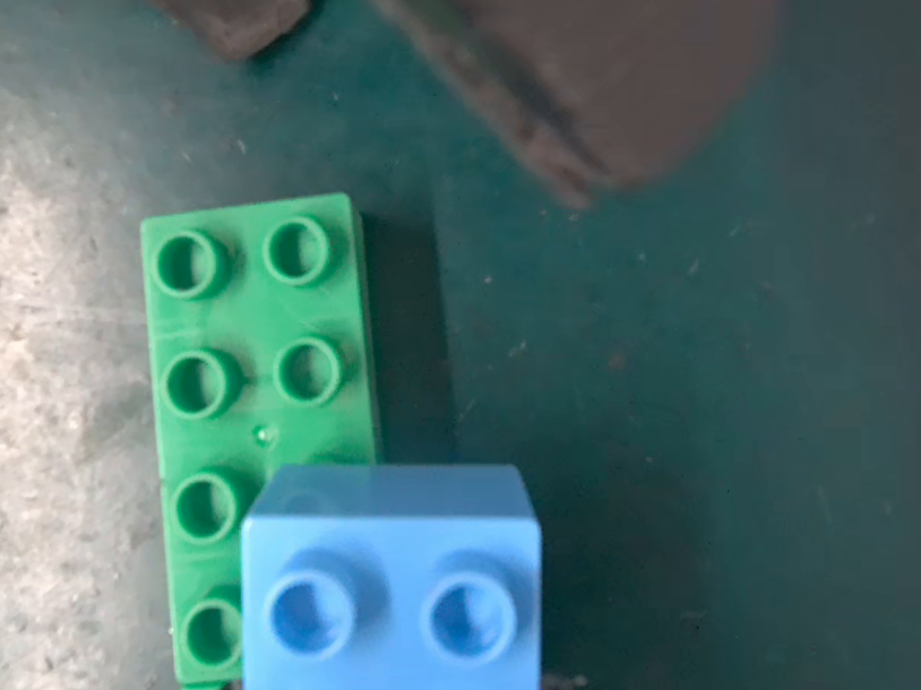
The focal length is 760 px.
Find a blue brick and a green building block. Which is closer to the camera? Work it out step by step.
Blue brick: pixel (388, 560), depth ~ 7.8 cm
Green building block: pixel (252, 273), depth ~ 11.4 cm
Comparison: 7.8 < 11.4
Closer to the camera: blue brick
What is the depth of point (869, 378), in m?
0.133
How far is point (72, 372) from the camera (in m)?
0.139
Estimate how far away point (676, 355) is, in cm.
13.5
